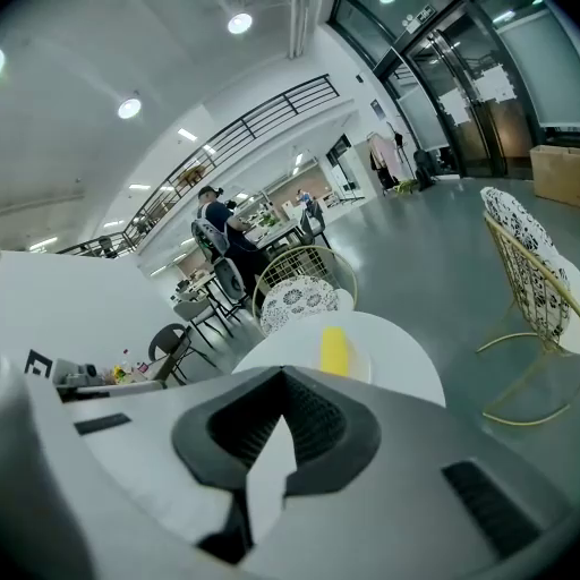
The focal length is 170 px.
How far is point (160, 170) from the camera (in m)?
3.510
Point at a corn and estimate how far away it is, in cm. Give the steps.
Pixel: (334, 350)
Opposite edges: (320, 350), (350, 351)
Apparent span = sqrt((350 - 320)^2 + (351 - 350)^2) = 30 px
Real span ≈ 5.5 cm
Depth = focal length * real span / apparent span = 170 * 5.5 / 30 = 31.2 cm
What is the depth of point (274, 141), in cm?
347.3
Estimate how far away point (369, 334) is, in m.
0.327
